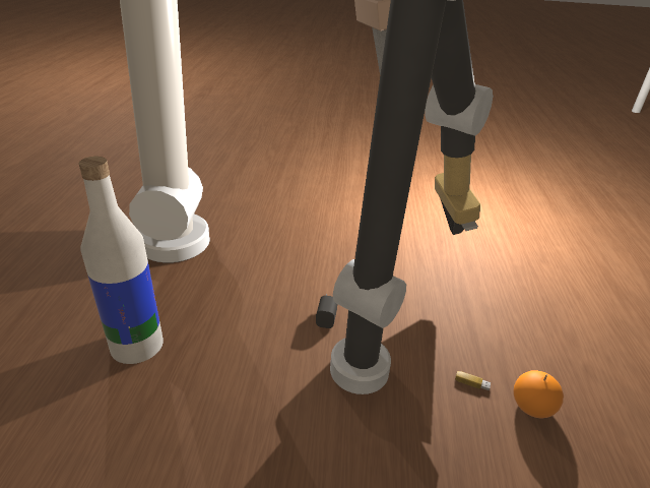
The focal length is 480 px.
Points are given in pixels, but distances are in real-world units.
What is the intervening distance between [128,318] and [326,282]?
35.1cm

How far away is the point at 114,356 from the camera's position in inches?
27.54

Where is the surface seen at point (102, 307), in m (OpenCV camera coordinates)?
(-0.298, 0.085, 0.643)

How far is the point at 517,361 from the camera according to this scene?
0.74m

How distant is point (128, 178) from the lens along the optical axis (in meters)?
1.17

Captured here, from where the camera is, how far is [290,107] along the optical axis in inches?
64.79

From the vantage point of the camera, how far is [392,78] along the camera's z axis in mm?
461

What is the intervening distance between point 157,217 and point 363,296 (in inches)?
17.51

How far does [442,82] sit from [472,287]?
1.407 feet

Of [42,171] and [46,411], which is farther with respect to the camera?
[42,171]

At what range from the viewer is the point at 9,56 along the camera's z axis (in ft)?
6.51

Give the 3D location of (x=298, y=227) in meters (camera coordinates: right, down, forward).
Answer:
(-0.057, -0.036, 1.024)

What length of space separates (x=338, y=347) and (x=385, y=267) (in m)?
0.18

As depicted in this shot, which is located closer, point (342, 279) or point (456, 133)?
point (342, 279)

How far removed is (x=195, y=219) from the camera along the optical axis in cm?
96.4

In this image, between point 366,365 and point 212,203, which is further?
point 212,203

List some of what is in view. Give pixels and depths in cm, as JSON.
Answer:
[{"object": "plug", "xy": [326, 312], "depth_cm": 75.9}, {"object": "bottle", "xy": [118, 270], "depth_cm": 60.7}]

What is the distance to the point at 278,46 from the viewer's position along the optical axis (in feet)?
7.78
